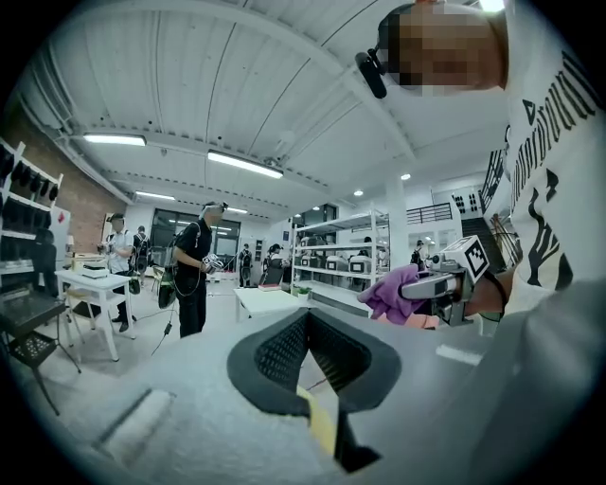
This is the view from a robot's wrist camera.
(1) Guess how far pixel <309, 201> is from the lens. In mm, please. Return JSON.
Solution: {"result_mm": 4327}
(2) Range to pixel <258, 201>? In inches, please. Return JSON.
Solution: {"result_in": 180.5}
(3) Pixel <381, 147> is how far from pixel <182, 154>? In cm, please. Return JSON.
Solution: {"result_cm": 361.3}
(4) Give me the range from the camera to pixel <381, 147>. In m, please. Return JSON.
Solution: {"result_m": 1.890}
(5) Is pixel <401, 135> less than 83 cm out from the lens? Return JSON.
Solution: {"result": false}
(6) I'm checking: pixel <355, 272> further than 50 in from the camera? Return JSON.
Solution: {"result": true}
